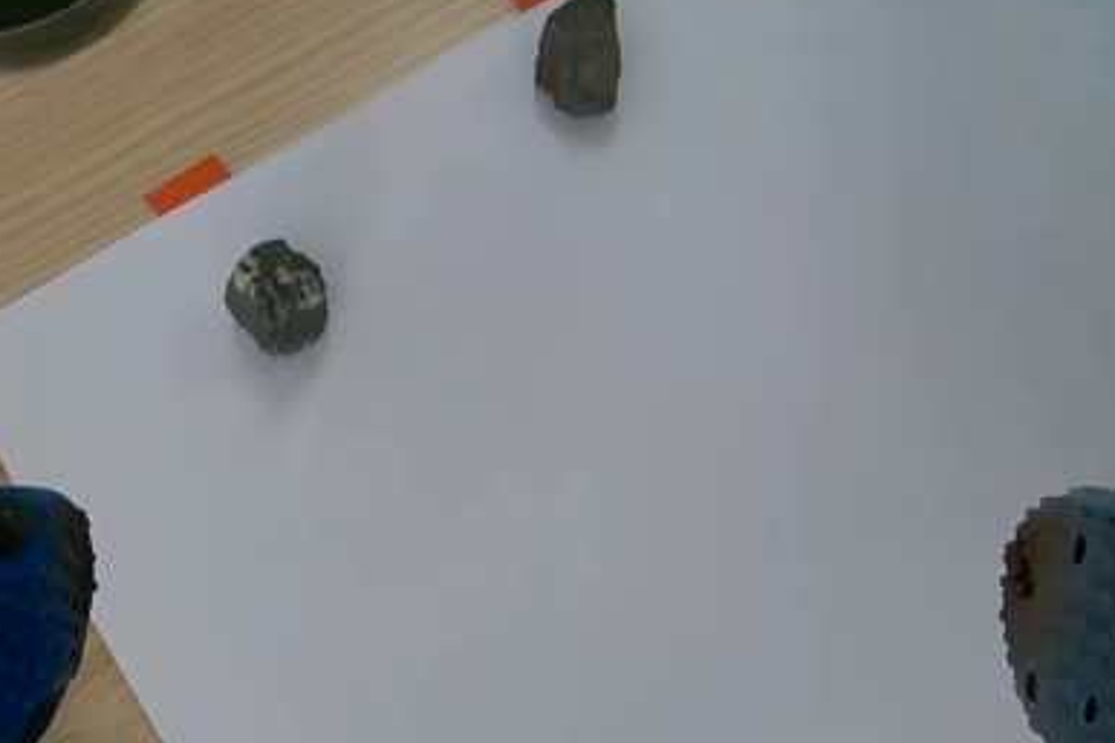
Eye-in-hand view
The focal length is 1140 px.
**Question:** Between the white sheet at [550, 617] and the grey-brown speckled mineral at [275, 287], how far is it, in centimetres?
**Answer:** About 8.8 cm apart.

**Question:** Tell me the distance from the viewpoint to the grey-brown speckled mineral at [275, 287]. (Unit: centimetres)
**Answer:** Its depth is about 23.4 cm.

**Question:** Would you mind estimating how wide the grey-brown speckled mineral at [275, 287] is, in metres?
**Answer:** I'd estimate 0.023 m.

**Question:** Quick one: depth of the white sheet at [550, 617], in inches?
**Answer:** Close to 9.3 in.

